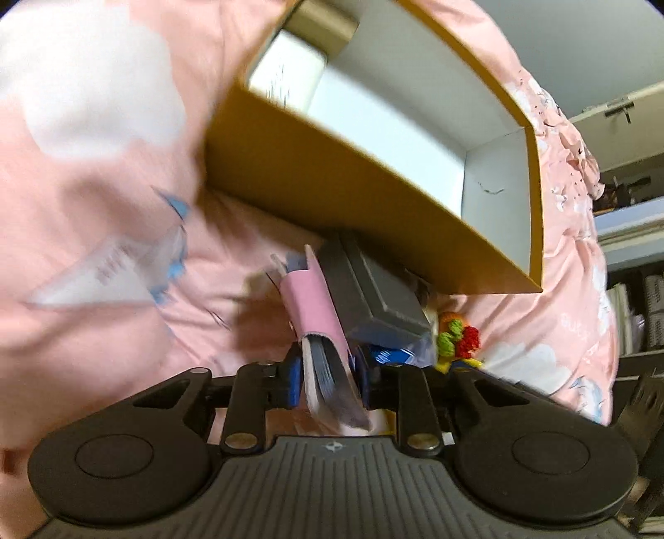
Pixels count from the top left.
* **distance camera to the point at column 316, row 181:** 166 mm
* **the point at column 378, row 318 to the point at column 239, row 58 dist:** 211 mm
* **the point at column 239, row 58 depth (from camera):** 180 mm
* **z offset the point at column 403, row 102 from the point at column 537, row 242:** 55 mm
